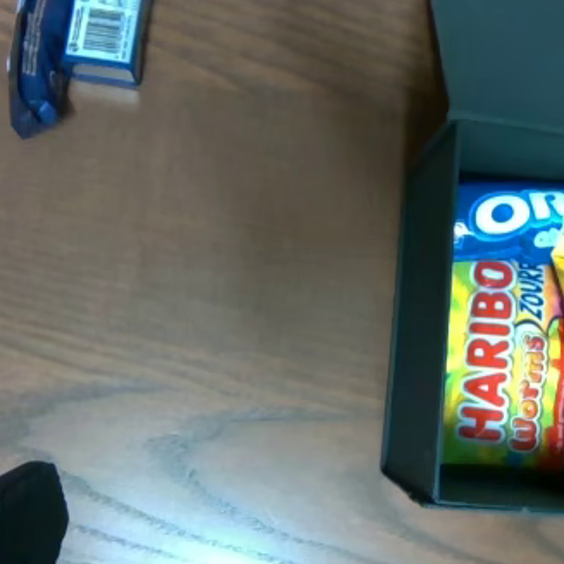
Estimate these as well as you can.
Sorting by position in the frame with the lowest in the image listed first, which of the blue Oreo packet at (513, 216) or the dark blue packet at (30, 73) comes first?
the blue Oreo packet
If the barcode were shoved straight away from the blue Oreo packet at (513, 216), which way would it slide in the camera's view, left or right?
left
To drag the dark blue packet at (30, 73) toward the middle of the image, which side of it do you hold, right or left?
right
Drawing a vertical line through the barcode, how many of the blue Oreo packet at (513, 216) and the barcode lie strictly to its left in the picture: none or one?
none
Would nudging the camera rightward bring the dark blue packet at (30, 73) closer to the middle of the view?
no
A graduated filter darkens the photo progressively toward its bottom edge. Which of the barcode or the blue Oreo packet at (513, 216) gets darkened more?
the blue Oreo packet
